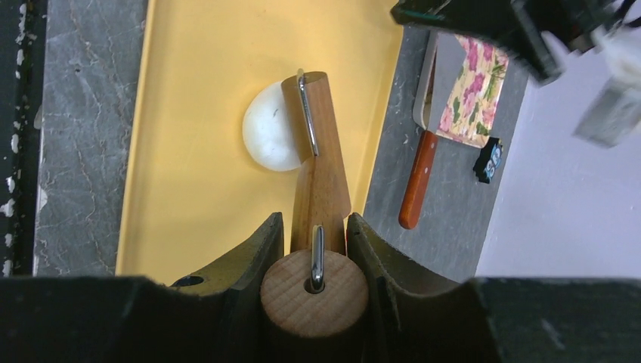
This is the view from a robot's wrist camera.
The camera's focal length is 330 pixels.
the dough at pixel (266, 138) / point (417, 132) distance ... 24 cm.
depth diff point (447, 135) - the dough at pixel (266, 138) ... 20 cm.
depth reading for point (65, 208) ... 18 cm.
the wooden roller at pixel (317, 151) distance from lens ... 18 cm.
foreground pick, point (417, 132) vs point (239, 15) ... Point (239, 15).
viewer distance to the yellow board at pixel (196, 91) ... 21 cm.
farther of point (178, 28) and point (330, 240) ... Point (178, 28).
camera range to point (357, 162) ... 33 cm.
